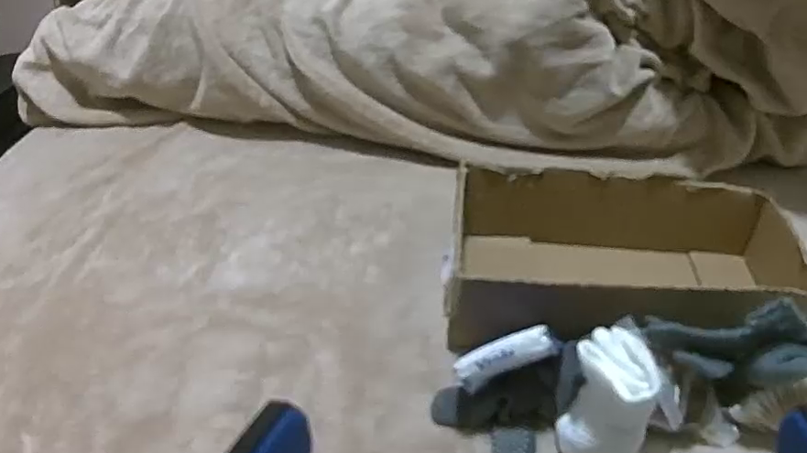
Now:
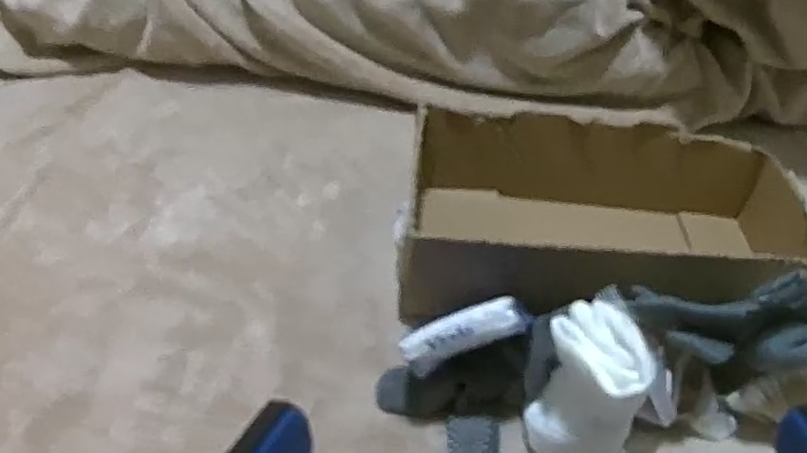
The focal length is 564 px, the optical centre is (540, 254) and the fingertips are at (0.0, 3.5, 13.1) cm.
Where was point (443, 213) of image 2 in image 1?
[484, 258]
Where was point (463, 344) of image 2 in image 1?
[506, 365]
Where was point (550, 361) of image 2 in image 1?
[577, 379]
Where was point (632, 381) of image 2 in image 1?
[643, 389]
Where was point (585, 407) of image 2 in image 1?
[607, 416]
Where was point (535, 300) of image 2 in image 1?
[564, 328]
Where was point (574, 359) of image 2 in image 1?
[596, 374]
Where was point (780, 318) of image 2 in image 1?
[771, 339]
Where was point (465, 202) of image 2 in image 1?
[503, 248]
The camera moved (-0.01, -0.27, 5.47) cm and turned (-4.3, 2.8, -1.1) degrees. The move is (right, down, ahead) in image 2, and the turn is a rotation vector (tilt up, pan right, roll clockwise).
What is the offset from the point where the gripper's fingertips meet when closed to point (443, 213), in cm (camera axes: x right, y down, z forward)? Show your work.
Same point in image 1: (484, 258)
Lens distortion: too large to triangulate
Depth by eye ≈ 36.9 cm
Right of the camera = (x − centre x) × depth / focal length = (443 − 540) × 36.9 / 564 = -6.3 cm
Down from the camera = (y − centre y) × depth / focal length = (213 − 254) × 36.9 / 564 = -2.7 cm
From the fingertips = (right, down, depth) − fingertips = (-6.3, -2.7, 36.9) − (0.0, 3.5, 13.1) = (-6.3, -6.2, 23.8) cm
Between the fingers? no
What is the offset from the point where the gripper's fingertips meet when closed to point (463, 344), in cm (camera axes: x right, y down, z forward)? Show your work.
Same point in image 1: (506, 365)
Lens distortion: small
With the camera's turn undone = (506, 365) rotated by (4.3, -2.8, 1.1) degrees = (477, 321)
Shift in y = 321 − 344 = -23 px
Pixels from centre = 321 − 254 = 67 px
Depth = (focal length × move down − pixels from centre × move ahead) / shift = (564 × (-0.27) − 67 × 5.47) / (-23) = (-152.28 − 366.49) / (-23) = -518.77 / (-23) = 22.6 cm
Right of the camera = (x − centre x) × depth / focal length = (463 − 540) × 22.6 / 564 = -3.1 cm
Down from the camera = (y − centre y) × depth / focal length = (344 − 254) × 22.6 / 564 = 3.6 cm
From the fingertips = (right, down, depth) − fingertips = (-3.1, 3.6, 22.6) − (0.0, 3.5, 13.1) = (-3.1, 0.1, 9.5) cm
Between the fingers? no
